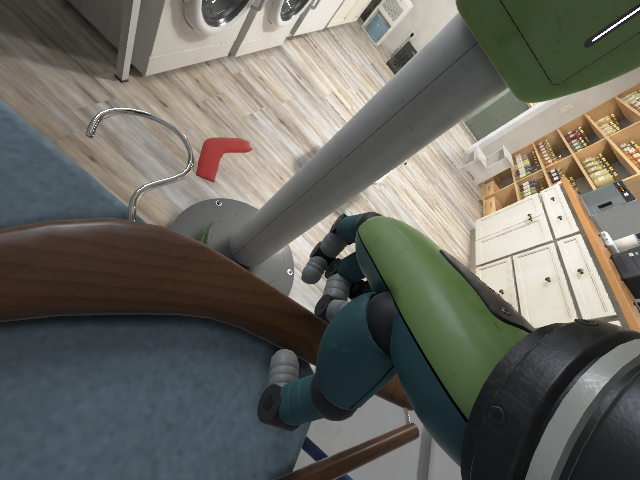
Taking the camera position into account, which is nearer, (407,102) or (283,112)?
(407,102)

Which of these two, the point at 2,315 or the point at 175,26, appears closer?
the point at 2,315

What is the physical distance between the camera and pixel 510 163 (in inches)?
140.52

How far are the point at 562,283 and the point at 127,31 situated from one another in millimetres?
2585

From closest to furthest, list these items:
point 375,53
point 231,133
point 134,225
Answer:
point 134,225
point 231,133
point 375,53

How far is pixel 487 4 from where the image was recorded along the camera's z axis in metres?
0.36

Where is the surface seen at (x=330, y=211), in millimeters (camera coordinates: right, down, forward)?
(28, -77, 763)

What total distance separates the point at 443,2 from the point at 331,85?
227.7cm

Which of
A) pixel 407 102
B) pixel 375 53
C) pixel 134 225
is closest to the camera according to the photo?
pixel 134 225

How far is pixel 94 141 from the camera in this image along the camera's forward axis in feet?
3.35

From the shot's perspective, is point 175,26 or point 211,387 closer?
point 211,387

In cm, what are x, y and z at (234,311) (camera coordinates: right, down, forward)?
(-5.0, 4.2, 16.7)

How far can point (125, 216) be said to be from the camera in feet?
0.54

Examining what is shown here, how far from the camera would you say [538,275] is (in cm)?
199.1

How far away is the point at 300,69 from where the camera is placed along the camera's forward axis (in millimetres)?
2181

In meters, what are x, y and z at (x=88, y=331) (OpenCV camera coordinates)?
(-0.108, 0.043, 0.133)

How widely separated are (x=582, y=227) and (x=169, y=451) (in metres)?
2.72

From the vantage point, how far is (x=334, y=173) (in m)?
0.65

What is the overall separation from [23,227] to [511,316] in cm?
19.2

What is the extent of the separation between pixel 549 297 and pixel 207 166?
2163mm

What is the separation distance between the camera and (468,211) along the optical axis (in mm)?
3337

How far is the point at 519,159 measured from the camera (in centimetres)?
387.2

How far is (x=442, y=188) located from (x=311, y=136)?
1.84m
